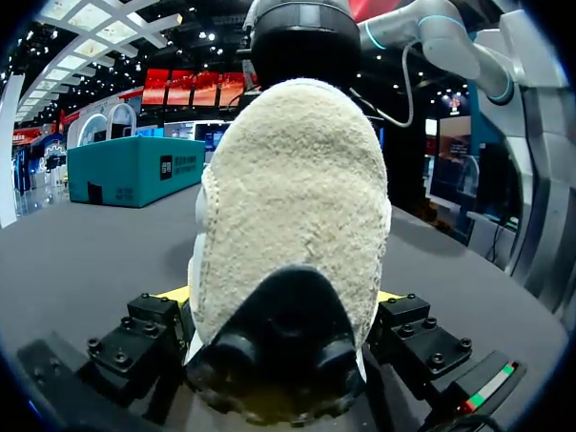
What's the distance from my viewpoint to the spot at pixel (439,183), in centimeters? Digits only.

395.1

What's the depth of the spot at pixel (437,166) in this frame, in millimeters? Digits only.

3826

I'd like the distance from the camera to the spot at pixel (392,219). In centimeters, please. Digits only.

38.4

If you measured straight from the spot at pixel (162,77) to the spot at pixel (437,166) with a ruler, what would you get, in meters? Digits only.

7.654

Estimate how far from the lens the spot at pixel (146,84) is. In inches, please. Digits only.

147.9

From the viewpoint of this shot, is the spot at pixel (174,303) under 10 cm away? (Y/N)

Y

